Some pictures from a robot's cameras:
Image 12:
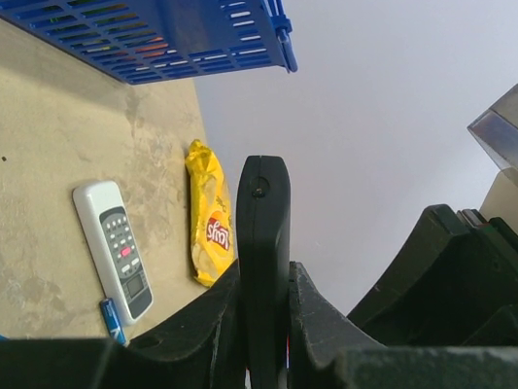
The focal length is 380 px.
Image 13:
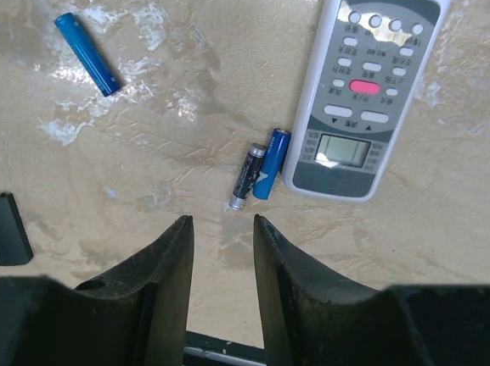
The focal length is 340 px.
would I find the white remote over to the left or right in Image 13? right
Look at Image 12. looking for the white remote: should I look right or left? left
